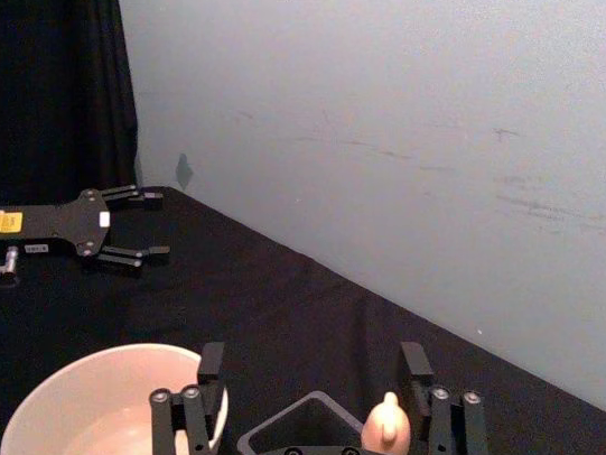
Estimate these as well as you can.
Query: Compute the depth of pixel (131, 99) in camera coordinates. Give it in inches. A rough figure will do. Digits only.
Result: 37
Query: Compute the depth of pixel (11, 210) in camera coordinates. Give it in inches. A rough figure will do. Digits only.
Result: 15
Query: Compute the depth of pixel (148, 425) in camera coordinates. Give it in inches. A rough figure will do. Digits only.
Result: 13
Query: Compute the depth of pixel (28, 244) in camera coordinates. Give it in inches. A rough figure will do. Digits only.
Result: 14
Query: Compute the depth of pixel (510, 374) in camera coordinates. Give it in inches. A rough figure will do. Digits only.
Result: 16
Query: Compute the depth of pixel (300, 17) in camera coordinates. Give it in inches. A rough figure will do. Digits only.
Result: 21
